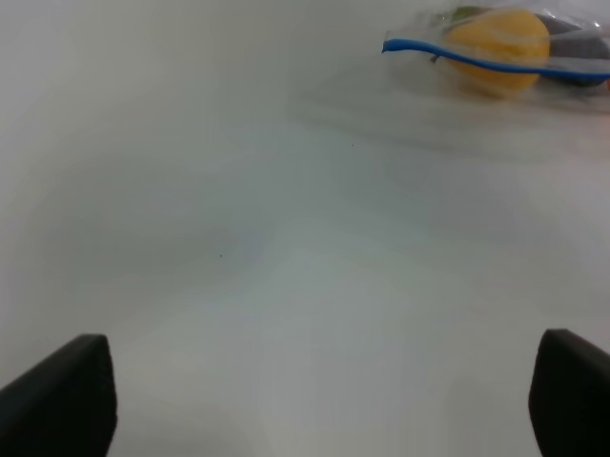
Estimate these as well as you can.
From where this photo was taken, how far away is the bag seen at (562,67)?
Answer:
~418 mm
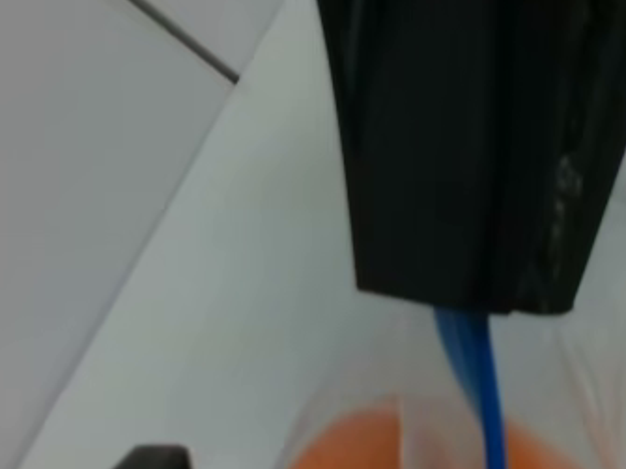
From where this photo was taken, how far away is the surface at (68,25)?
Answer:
~528 mm
